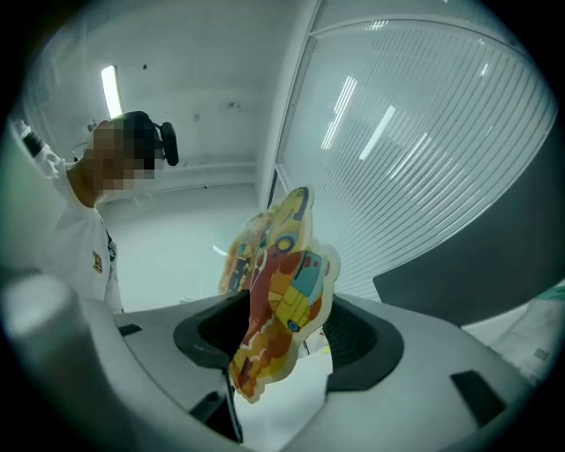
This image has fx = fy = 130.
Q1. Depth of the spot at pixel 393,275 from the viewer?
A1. 0.36 m

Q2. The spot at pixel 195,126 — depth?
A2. 1.66 m

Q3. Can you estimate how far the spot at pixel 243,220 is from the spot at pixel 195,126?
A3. 1.82 m

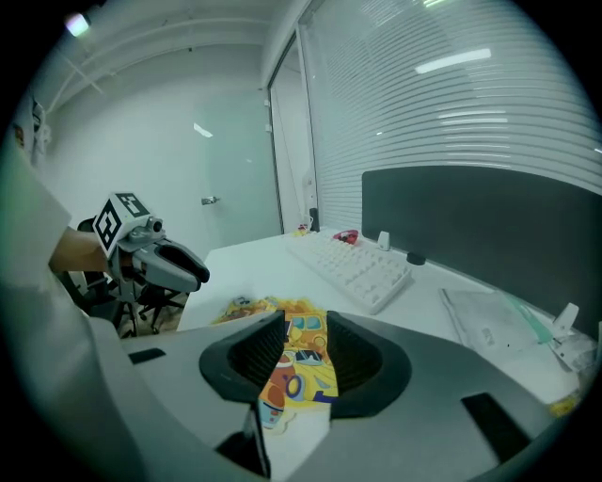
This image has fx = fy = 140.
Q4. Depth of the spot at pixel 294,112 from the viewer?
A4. 1.35 m

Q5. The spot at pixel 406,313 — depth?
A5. 0.19 m

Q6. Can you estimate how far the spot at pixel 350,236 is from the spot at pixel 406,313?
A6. 0.34 m

